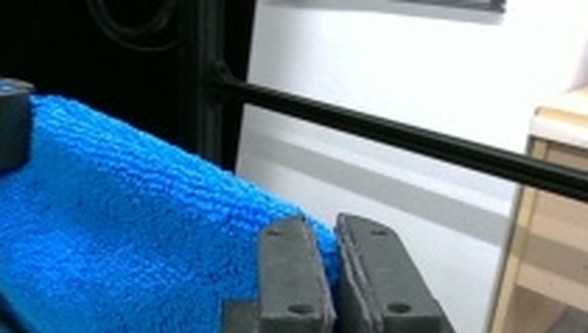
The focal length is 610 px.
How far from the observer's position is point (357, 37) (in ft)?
4.899

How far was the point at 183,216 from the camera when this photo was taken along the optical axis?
0.500 feet

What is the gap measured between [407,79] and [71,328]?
4.277 feet

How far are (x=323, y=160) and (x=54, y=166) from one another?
1.481m

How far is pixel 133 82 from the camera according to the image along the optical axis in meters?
1.529

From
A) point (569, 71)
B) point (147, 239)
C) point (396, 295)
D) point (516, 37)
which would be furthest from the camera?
point (569, 71)

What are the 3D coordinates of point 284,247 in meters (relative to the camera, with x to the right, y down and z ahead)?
(-0.002, 0.014, 0.103)

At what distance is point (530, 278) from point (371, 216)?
0.415 metres

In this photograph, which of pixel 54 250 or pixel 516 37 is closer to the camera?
pixel 54 250

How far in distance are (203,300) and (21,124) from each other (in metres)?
0.085

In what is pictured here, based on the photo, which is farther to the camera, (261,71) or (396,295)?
(261,71)

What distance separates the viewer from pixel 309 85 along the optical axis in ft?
5.312

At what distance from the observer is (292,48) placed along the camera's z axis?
163.3cm

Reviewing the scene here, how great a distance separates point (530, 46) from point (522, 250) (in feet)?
1.475

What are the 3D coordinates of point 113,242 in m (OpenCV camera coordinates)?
(-0.051, 0.022, 0.169)

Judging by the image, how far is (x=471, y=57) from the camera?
4.310ft

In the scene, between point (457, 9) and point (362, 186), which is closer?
point (457, 9)

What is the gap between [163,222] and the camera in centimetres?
15.7

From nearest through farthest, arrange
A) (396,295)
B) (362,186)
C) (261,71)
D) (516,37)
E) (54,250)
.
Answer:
(396,295)
(54,250)
(516,37)
(362,186)
(261,71)

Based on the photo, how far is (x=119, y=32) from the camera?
141.4 cm

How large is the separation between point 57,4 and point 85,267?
130.1cm

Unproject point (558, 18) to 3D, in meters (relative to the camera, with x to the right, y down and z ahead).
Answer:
(0.525, -0.292, 1.266)

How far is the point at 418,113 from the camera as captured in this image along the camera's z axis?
4.655 feet
